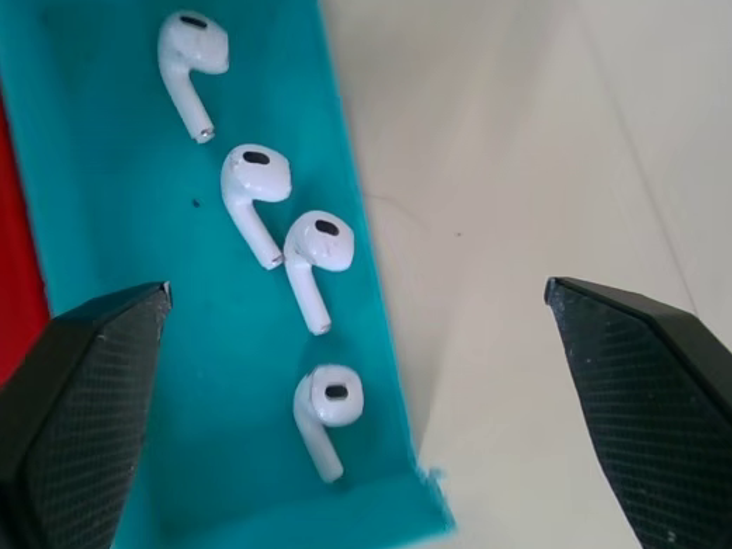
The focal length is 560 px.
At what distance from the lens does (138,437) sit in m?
0.085

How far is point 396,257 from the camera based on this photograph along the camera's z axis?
21.1cm

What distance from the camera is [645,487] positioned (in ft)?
0.259

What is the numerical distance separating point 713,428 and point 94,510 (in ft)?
0.246

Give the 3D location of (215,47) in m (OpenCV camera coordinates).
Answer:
(-0.052, -0.078, 0.183)

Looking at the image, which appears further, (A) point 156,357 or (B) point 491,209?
(B) point 491,209

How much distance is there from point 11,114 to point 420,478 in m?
0.179

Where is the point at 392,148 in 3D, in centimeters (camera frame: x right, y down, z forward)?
(1.0, -4.8, 21.0)

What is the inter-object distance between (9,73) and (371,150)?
4.72 inches

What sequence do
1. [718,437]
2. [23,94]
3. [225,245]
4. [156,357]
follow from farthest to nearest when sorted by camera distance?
1. [225,245]
2. [23,94]
3. [156,357]
4. [718,437]

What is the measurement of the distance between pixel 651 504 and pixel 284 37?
18.4 centimetres

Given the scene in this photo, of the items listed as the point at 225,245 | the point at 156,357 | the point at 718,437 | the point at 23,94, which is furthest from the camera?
the point at 225,245

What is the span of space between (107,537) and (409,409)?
14.9 cm

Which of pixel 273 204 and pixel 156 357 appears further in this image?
pixel 273 204

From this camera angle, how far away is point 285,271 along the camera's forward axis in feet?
0.660

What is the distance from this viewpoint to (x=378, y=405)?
0.211 metres

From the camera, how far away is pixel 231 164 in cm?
18.3

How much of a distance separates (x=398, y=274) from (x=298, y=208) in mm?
45

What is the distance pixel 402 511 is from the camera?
194 mm

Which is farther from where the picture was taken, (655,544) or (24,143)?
(24,143)

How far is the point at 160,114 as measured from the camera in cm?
19.1

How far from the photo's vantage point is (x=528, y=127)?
22.3 cm

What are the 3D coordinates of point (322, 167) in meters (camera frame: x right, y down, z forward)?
(-0.017, -0.040, 0.205)
